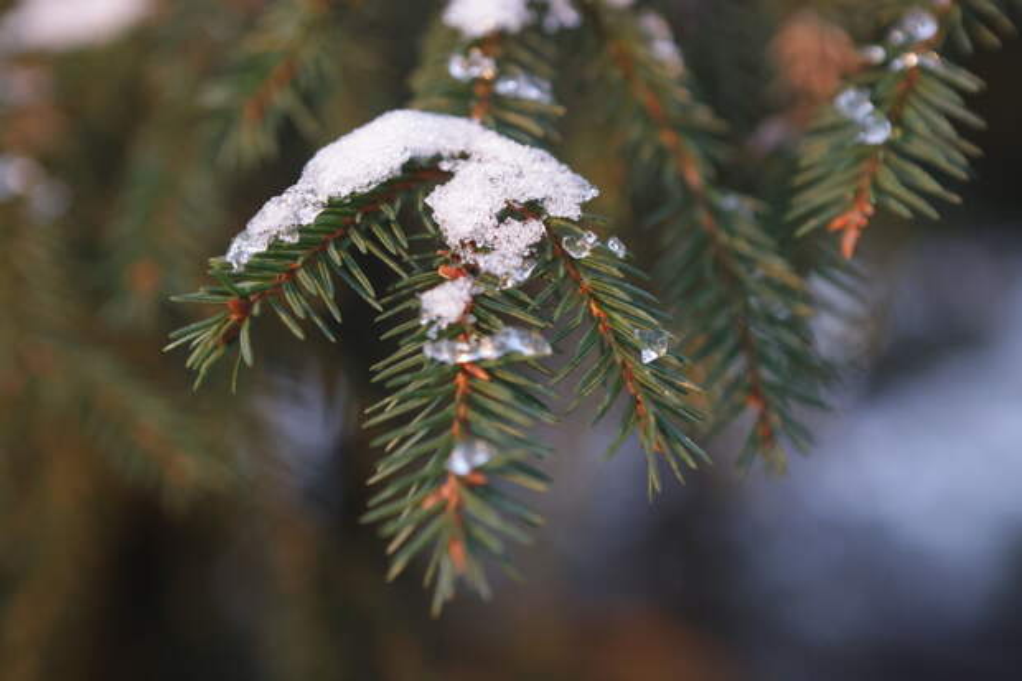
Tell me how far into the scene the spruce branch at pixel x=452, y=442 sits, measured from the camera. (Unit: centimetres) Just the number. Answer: 22
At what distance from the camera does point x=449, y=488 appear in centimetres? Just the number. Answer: 21
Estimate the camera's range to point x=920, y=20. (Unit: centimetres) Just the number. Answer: 29
